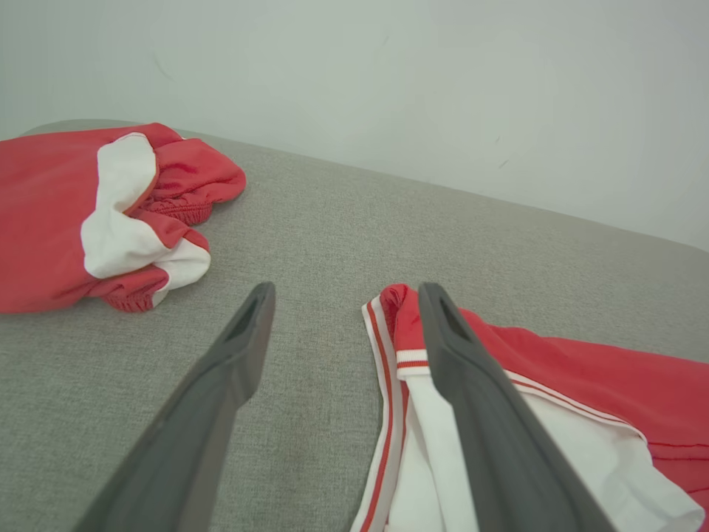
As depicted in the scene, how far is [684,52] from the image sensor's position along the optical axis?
0.51 m

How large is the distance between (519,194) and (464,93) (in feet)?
0.73

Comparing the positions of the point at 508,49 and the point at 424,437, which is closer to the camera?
the point at 424,437

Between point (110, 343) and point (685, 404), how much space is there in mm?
378

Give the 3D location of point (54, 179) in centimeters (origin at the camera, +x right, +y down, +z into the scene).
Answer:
(-19.9, -5.7, 22.4)

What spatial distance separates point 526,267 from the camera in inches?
13.46

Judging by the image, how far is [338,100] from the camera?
1.757 feet

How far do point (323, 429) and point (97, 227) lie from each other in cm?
15.9

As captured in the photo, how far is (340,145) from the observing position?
1.905ft

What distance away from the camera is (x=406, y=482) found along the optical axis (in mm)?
170

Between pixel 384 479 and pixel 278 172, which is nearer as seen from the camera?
pixel 384 479

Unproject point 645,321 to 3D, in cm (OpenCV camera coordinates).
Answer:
(26.8, 5.1, 33.2)

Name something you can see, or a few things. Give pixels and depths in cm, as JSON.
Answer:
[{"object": "garment", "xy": [646, 392], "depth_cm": 25.3}]

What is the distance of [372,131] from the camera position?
0.57 m

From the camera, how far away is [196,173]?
28.2 cm

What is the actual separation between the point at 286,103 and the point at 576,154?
492mm

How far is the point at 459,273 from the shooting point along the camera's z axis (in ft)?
1.00

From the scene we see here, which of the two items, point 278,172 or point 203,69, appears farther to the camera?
point 203,69
